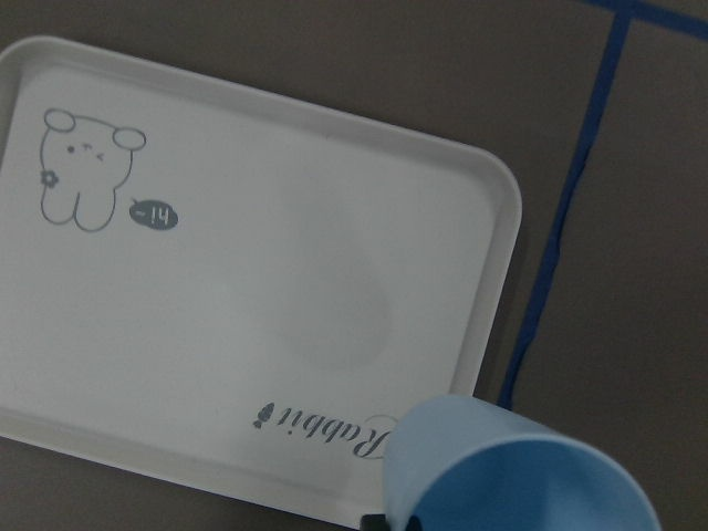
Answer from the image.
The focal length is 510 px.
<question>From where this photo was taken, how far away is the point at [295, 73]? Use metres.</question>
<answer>0.321</answer>
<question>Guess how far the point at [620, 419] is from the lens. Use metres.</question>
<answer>0.330</answer>
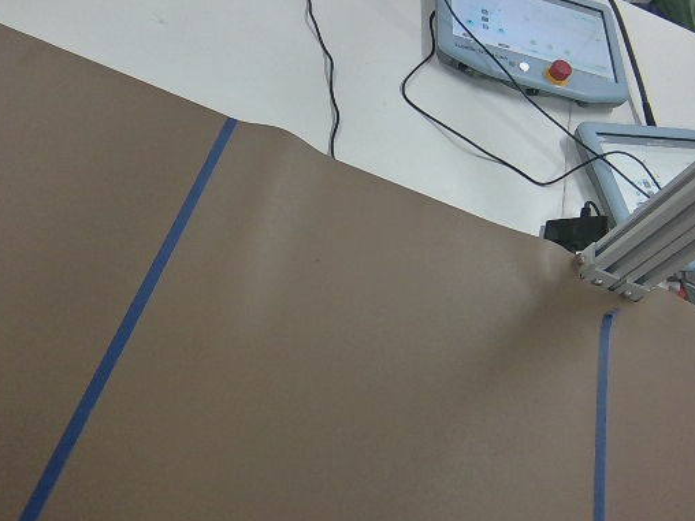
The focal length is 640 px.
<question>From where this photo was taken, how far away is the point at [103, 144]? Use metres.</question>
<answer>0.543</answer>
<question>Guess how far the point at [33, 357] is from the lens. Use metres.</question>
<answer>0.440</answer>
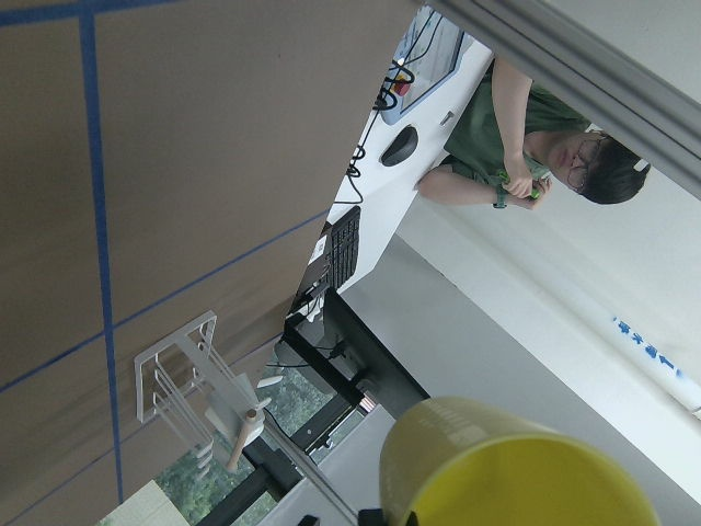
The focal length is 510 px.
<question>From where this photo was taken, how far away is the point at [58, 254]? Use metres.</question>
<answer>0.446</answer>
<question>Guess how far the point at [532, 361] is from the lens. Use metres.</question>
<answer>2.322</answer>
